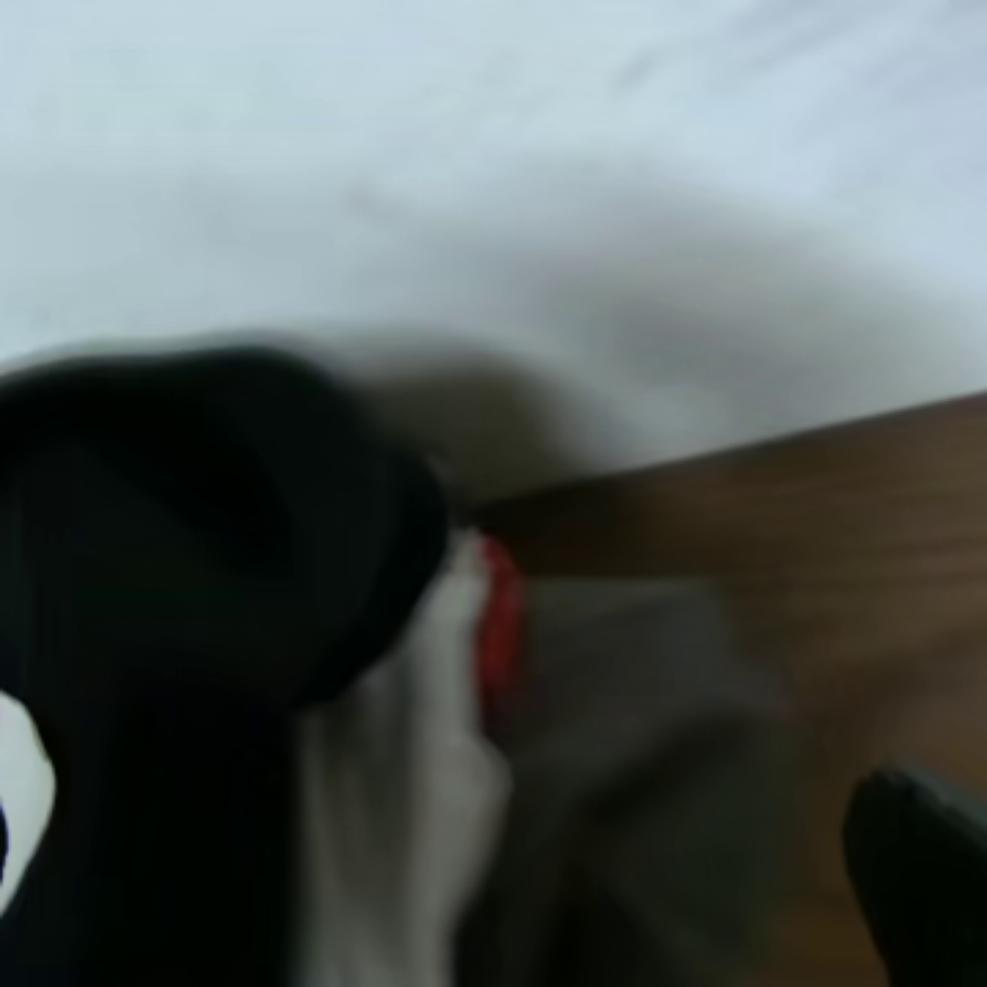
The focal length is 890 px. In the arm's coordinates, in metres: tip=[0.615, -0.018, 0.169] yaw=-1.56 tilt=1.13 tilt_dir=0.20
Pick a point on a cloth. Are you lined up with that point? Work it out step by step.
Cloth: at (401, 763)
Where the gripper would land if lowered vertically: (600, 951)
Error right in the picture: about -0.026 m
Error up in the picture: about 0.026 m
Picture right, in the arm's axes = (cos(yaw), sin(yaw)) = (cos(-1.56), sin(-1.56)) = (0.011, -1.000)
Picture up, in the arm's axes = (-sin(yaw), cos(yaw)) = (1.000, 0.011)
Move = error right * picture right + error up * picture up = -0.026 * (0.011, -1.000) + 0.026 * (1.000, 0.011) = (0.026, 0.026) m
Goal = tip + move = (0.615, -0.018) + (0.026, 0.026) = (0.641, 0.008) m
Length of the move = sqrt(0.026^2 + 0.026^2) = 0.037 m
Lined up (within 0.02 m)? 0.037 >= 0.02, so no
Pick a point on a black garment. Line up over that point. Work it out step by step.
Black garment: at (143, 599)
Where the gripper would land if lowered vertically: (600, 951)
Error right in the picture: about -0.062 m
Error up in the picture: about 0.051 m
Picture right, in the arm's axes = (cos(yaw), sin(yaw)) = (cos(-1.56), sin(-1.56)) = (0.011, -1.000)
Picture up, in the arm's axes = (-sin(yaw), cos(yaw)) = (1.000, 0.011)
Move = error right * picture right + error up * picture up = -0.062 * (0.011, -1.000) + 0.051 * (1.000, 0.011) = (0.050, 0.063) m
Goal = tip + move = (0.615, -0.018) + (0.050, 0.063) = (0.665, 0.045) m
Length of the move = sqrt(0.050^2 + 0.063^2) = 0.080 m
Already lined up (within 0.02 m)? 0.080 >= 0.02, so no
